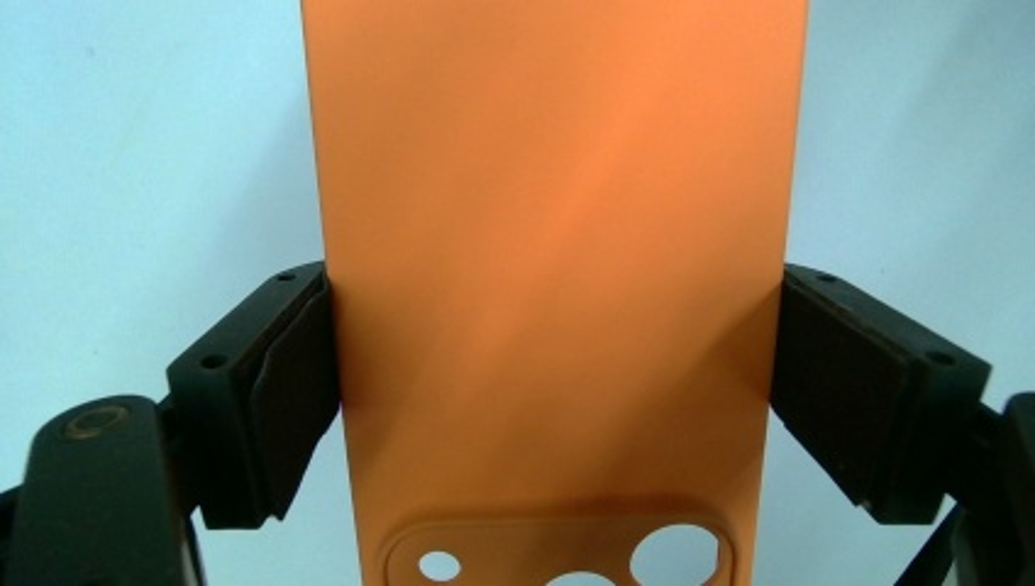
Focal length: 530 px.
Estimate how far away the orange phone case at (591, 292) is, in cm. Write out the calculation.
Real span ≈ 7.2 cm
Edges: (335, 292), (777, 292)
Span in the image = 777 − 335 = 442 px
Distance = focal length × real span / span in the image = 530 × 7.2 / 442 = 8.6 cm
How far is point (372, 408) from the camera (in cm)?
8.9
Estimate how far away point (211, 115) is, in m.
0.209
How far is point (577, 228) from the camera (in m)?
0.083
